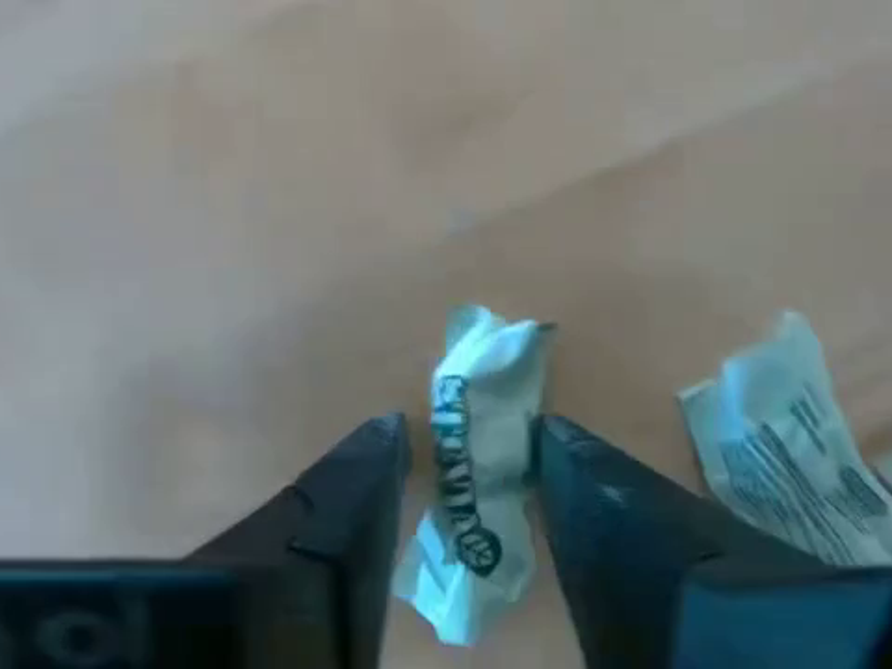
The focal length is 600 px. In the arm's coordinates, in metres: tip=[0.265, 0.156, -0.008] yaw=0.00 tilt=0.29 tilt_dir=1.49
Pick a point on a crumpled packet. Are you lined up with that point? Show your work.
Crumpled packet: pixel (472, 463)
Spot straight below the gripper: (476, 445)
Gap right in the image ≈ -0.002 m
Gap up in the image ≈ -0.001 m
Image right, in the arm's axes = (cos(yaw), sin(yaw)) = (cos(0.00), sin(0.00)) = (1.000, 0.000)
Image up, in the arm's axes = (-sin(yaw), cos(yaw)) = (0.000, 1.000)
Move = gap right × image right + gap up × image up = -0.002 × (1.000, 0.000) + (-0.001) × (0.000, 1.000) = (-0.002, -0.001) m
Goal = tip + move = (0.265, 0.156) + (-0.002, -0.001) = (0.263, 0.155) m
Distance to move = √((-0.002)² + (-0.001)²) = 0.002 m
Lined up (within 0.02 m)? 0.002 < 0.02, so yes
